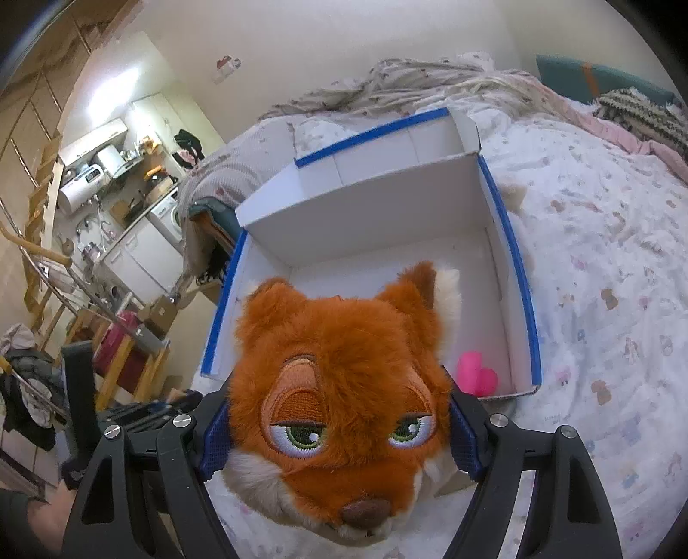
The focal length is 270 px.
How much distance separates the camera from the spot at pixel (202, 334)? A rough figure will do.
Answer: approx. 156cm
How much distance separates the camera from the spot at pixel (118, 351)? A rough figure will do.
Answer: approx. 127cm
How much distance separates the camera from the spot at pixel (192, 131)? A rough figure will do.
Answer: approx. 268cm
